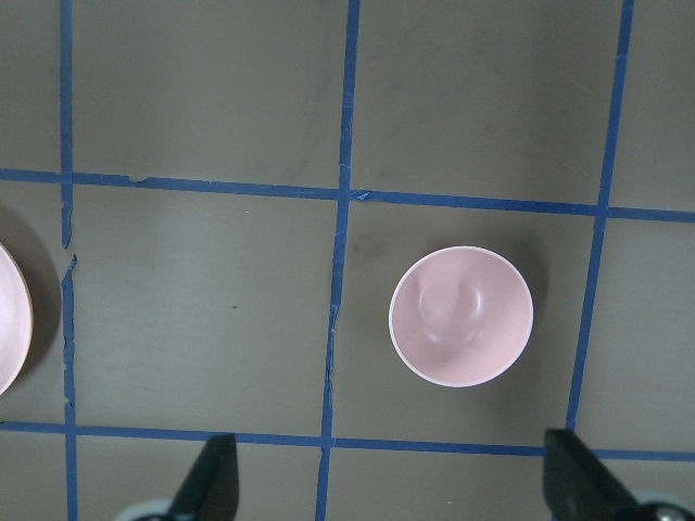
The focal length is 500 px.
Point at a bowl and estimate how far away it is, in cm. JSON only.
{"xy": [462, 304], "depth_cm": 46.7}
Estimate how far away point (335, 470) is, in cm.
49.3
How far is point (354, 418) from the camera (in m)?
0.485
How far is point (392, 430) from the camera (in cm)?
48.8
